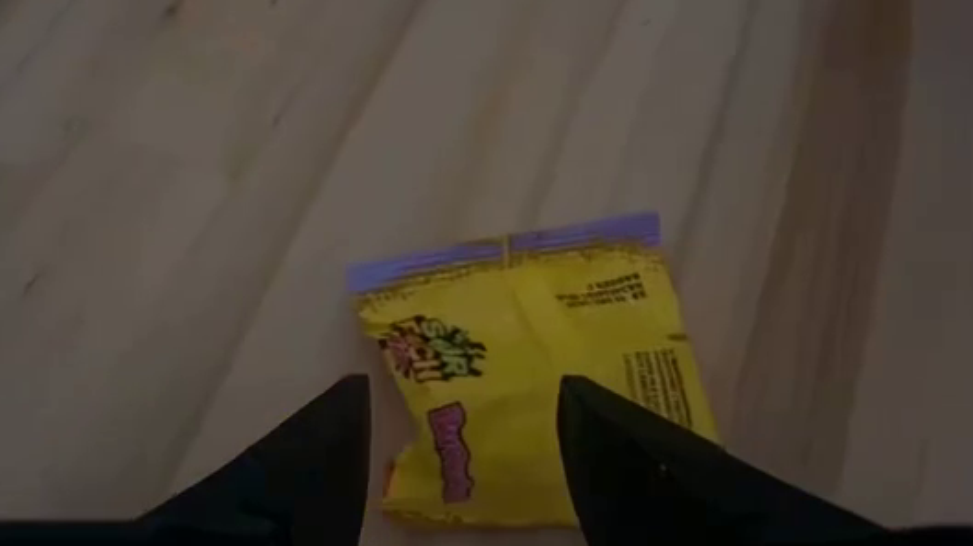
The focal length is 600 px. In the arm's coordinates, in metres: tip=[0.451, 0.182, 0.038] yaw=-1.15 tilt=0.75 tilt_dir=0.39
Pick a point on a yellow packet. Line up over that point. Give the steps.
Yellow packet: at (532, 390)
Where the gripper would land: (461, 428)
Offset right in the image ≈ 0.016 m
Offset up in the image ≈ 0.008 m
Image right, in the arm's axes = (cos(yaw), sin(yaw)) = (cos(-1.15), sin(-1.15)) = (0.408, -0.913)
Image up, in the arm's axes = (-sin(yaw), cos(yaw)) = (0.913, 0.408)
Move = offset right · image right + offset up · image up = 0.016 · (0.408, -0.913) + 0.008 · (0.913, 0.408) = (0.014, -0.011) m
Target = tip + move = (0.451, 0.182) + (0.014, -0.011) = (0.465, 0.171) m
Distance to move = √(0.014² + (-0.011)²) = 0.018 m
Lined up before moving (within 0.02 m)? 0.018 < 0.02, so yes
